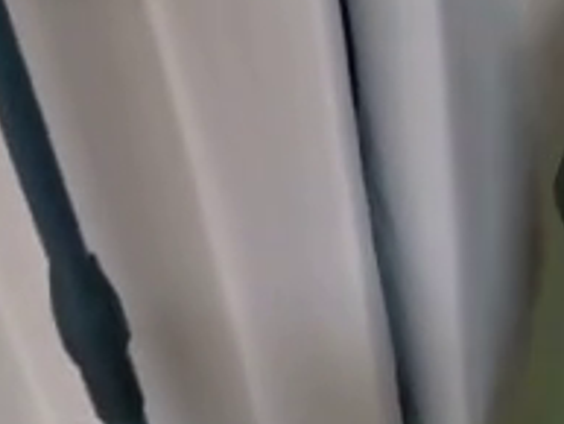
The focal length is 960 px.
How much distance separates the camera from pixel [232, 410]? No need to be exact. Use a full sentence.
The z-distance from the camera to pixel [232, 410] is 83 cm.
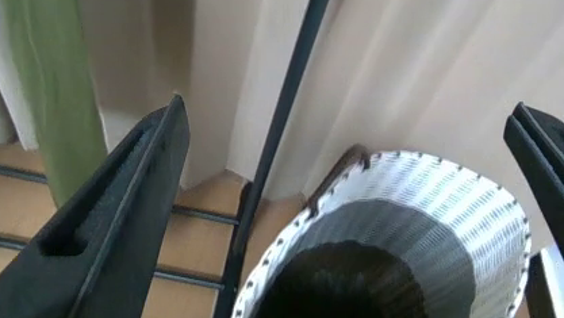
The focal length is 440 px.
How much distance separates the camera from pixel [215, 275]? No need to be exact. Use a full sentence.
The z-distance from the camera to pixel [215, 275] is 97 cm.
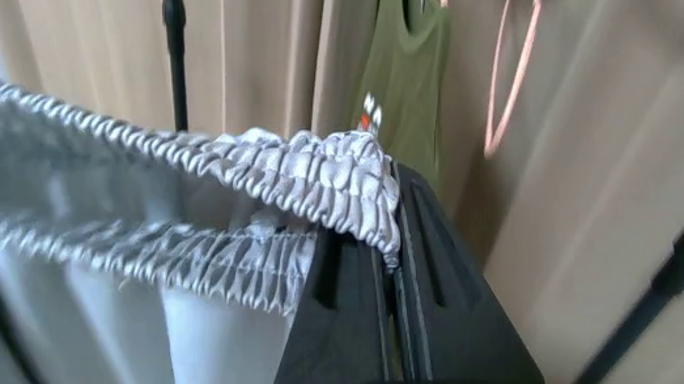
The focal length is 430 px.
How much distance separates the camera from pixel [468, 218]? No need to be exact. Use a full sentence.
The z-distance from the camera to pixel [468, 218] is 72 cm.
